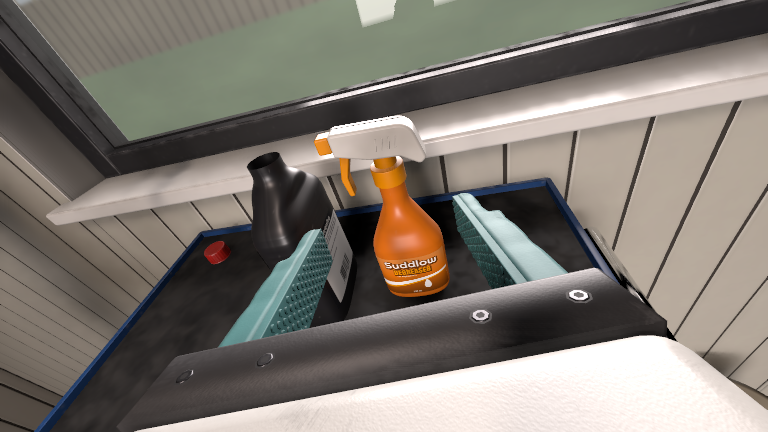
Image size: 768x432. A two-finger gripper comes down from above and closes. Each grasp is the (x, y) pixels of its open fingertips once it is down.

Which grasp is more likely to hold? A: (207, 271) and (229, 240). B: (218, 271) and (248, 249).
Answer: A

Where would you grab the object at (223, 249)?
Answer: [[204, 265], [234, 244]]

